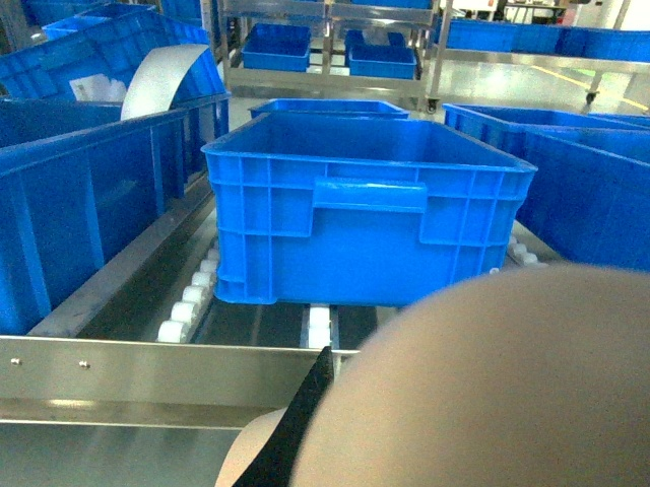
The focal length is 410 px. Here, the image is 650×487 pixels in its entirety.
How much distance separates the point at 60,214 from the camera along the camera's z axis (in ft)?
1.262

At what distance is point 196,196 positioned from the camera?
733mm

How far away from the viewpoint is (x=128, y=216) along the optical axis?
521 millimetres

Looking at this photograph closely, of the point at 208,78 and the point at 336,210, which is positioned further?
the point at 208,78

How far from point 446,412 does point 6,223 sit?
0.399m

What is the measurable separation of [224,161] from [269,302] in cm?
15.8

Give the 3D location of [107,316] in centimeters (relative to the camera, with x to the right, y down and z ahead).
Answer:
(-23.0, 6.3, 40.9)

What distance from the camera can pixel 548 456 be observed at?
48 millimetres

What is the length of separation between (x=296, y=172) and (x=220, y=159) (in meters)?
0.069

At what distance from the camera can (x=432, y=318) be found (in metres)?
0.068

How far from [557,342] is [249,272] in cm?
40.1

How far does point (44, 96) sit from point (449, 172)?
80.2 cm

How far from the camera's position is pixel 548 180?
67.5 centimetres

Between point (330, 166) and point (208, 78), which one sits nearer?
point (330, 166)

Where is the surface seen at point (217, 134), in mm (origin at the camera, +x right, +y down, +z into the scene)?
(-276, -278, 950)

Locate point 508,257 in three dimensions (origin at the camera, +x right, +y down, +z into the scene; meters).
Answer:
(0.249, 0.006, 0.591)

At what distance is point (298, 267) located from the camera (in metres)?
0.439

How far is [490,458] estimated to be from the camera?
0.157ft

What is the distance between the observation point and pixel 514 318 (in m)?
0.062

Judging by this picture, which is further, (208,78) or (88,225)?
(208,78)

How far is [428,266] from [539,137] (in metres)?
0.416

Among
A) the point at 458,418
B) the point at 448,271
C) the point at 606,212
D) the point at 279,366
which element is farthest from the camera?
the point at 606,212

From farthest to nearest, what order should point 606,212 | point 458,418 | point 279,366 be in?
point 606,212 → point 279,366 → point 458,418
